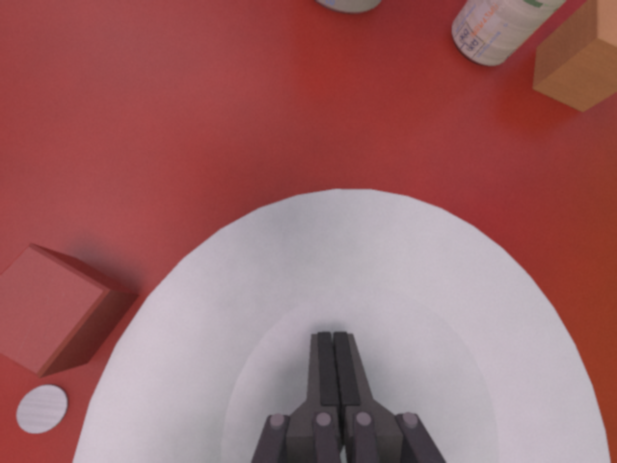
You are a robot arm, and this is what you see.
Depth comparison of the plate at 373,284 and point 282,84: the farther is point 282,84.
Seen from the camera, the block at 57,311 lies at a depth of 10.7 centimeters.
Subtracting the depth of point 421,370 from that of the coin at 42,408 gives -3.4 centimeters.
